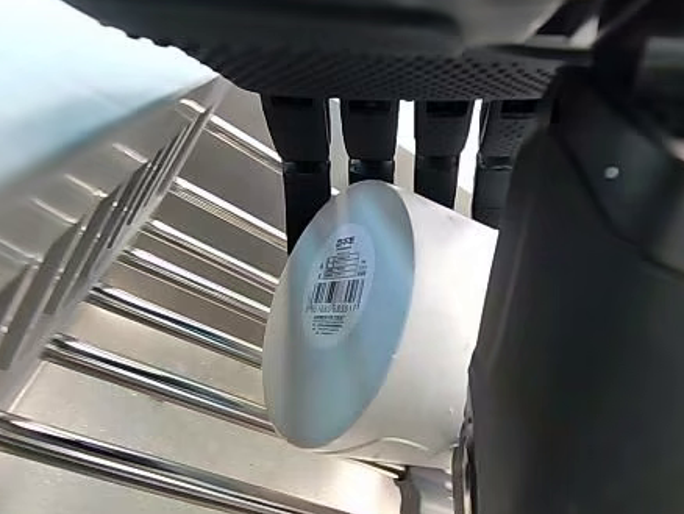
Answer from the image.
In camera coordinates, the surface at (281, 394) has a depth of 11.5 cm.
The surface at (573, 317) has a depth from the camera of 4.9 cm.
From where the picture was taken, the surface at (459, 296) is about 9.5 cm away.
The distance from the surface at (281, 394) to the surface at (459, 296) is 5.0 cm.
